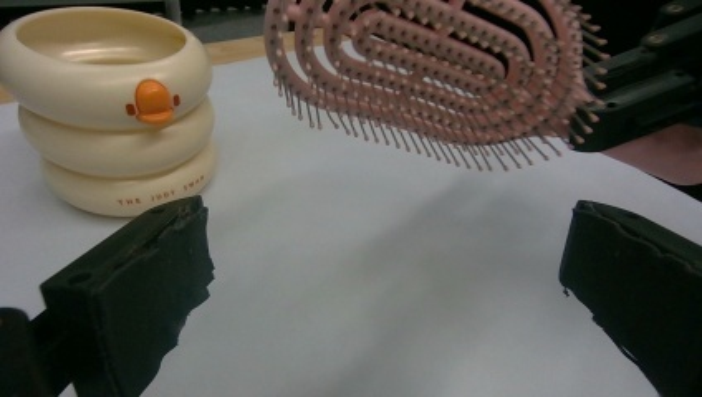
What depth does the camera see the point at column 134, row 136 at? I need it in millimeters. 191
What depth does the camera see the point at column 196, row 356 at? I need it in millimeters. 178
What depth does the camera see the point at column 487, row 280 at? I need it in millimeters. 255
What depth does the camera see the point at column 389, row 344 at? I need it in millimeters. 204
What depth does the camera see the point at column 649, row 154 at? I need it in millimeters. 169
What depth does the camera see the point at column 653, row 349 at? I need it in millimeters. 68
